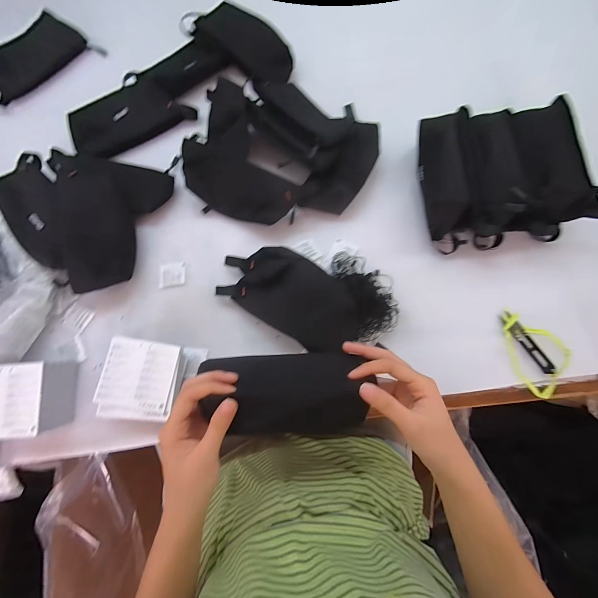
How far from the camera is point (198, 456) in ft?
0.87

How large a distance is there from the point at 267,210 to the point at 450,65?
0.70m

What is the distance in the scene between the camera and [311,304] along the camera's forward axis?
421 mm

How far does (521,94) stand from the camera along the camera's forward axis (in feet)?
2.17

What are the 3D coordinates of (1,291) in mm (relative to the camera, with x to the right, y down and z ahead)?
(-428, -11, 407)

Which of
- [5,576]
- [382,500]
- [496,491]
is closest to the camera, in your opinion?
[382,500]

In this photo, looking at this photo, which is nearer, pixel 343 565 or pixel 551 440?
pixel 343 565

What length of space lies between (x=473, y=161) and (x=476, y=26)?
54.4 centimetres

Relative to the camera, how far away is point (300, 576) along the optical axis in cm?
25.3

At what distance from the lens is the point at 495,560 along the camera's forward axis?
0.914 feet

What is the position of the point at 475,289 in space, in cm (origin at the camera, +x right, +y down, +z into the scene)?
(28.6, -1.5, 47.0)

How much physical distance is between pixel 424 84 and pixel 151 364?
0.97 meters

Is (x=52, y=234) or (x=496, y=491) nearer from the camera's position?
(x=52, y=234)

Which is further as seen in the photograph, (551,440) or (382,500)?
(551,440)

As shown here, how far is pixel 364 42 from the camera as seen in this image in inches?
32.03

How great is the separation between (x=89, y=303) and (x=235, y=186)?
0.30 m

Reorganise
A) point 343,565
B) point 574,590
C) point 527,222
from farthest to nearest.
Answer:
point 574,590
point 527,222
point 343,565

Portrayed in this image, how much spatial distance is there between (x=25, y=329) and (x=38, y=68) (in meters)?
0.51

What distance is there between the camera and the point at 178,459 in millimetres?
263

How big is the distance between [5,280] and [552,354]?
0.81m

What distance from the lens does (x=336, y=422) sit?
0.47m

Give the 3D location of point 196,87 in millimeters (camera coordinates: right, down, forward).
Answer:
(-189, -390, 520)

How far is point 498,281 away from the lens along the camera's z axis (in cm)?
47.2
